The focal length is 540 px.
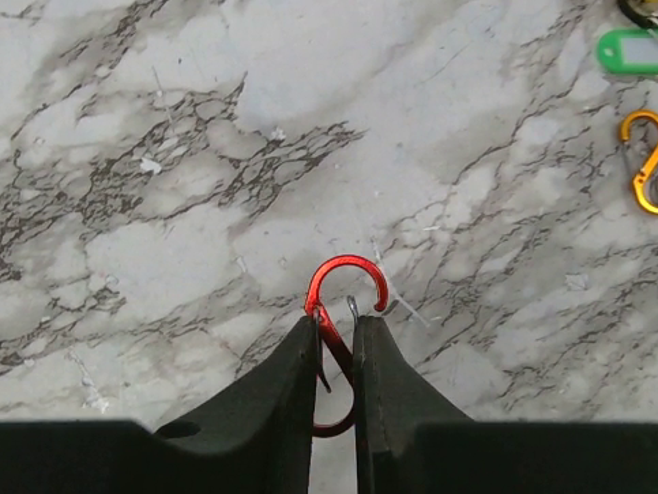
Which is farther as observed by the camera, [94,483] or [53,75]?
[53,75]

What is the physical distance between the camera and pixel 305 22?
0.247m

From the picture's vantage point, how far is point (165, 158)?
0.232 m

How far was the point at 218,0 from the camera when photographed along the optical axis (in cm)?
24.7

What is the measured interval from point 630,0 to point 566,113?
0.064 meters

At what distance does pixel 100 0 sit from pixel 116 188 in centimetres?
8.6

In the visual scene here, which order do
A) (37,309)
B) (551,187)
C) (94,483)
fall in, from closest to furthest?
(94,483) → (37,309) → (551,187)

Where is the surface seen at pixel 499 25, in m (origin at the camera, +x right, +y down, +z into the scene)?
(0.082, -0.106, 0.252)

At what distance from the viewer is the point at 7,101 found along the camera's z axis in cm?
23.3

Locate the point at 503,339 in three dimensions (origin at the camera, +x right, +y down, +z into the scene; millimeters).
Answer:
(75, 40, 225)

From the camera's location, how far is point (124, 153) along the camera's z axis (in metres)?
0.231

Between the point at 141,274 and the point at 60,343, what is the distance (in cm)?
4.1

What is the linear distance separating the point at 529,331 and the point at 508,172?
7.2cm

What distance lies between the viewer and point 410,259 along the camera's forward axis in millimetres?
229

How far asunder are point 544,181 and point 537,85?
47 mm

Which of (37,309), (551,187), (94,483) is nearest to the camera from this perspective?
(94,483)

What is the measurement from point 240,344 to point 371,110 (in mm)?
117

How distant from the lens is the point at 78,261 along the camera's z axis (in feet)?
0.729

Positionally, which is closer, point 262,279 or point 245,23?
point 262,279

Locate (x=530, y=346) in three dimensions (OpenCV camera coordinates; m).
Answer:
(0.088, 0.043, 0.225)

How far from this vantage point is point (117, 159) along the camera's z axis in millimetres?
231

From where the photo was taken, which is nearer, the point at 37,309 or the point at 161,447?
the point at 161,447

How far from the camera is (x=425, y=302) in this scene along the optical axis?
0.226 metres
